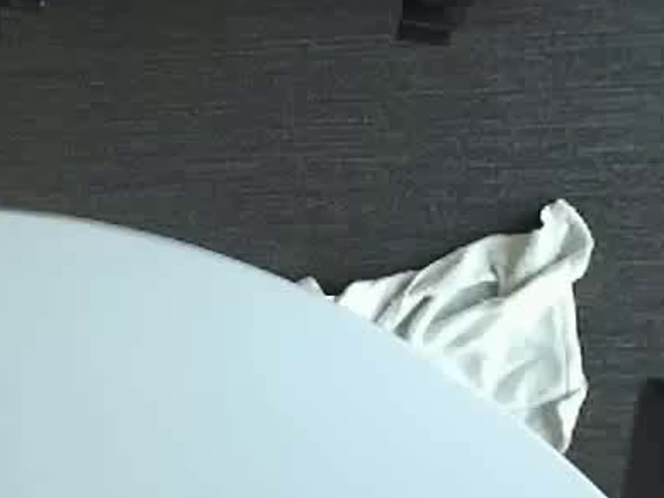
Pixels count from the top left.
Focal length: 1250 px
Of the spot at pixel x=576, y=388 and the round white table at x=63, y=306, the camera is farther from the spot at pixel x=576, y=388.
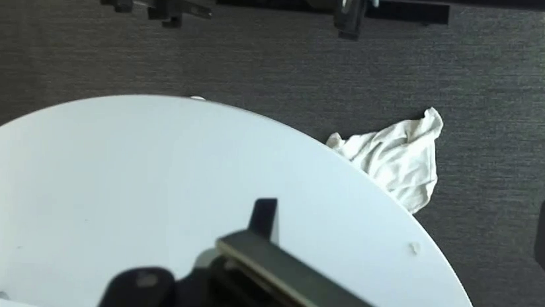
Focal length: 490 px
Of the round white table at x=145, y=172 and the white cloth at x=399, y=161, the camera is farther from the white cloth.
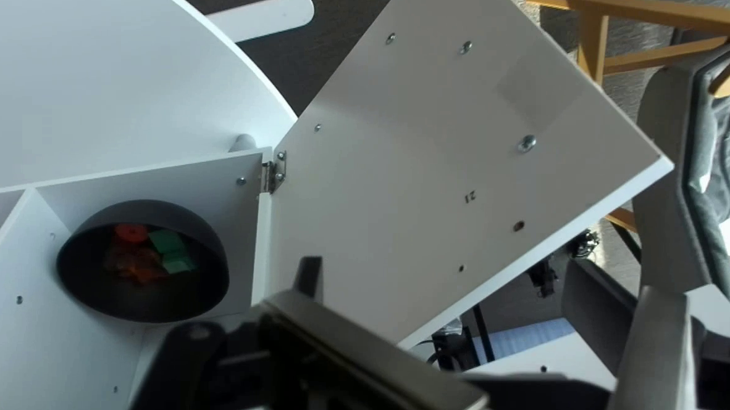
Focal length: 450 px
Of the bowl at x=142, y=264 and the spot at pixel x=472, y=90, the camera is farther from the bowl at x=142, y=264.
